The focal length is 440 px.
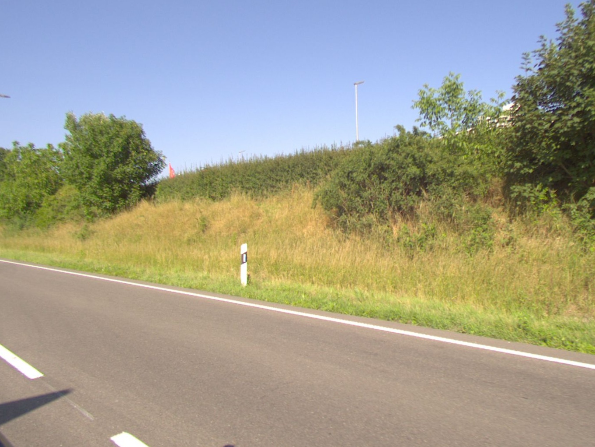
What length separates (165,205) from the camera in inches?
1095

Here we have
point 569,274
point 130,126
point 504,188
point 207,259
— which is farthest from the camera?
point 130,126

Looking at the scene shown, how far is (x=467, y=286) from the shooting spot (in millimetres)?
7989

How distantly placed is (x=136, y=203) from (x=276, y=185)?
1221cm

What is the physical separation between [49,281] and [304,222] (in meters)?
7.71

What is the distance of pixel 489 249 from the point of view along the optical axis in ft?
29.4

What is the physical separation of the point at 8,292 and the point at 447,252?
10038mm

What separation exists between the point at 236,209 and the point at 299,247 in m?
6.83

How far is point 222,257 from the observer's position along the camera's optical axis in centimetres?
1350

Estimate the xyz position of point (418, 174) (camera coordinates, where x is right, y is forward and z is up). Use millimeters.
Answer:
(3190, 11242, 1258)

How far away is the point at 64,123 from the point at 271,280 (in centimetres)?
4266

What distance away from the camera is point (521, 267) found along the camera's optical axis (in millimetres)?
8258

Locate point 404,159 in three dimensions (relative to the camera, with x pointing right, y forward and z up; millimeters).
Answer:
(2845, 11315, 1650)

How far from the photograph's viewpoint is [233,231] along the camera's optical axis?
16.4m

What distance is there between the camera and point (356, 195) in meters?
12.5

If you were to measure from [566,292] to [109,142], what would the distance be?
27393mm

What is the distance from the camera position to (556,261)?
794 cm

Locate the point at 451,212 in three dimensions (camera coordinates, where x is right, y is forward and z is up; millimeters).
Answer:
(3870, 10660, 263)

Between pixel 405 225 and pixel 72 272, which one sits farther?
pixel 72 272

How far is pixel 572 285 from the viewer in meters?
7.50

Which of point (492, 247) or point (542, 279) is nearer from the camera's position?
point (542, 279)

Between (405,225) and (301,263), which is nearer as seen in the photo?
(405,225)

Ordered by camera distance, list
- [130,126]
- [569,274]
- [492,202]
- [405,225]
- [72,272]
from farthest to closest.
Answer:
[130,126] > [72,272] > [492,202] > [405,225] > [569,274]
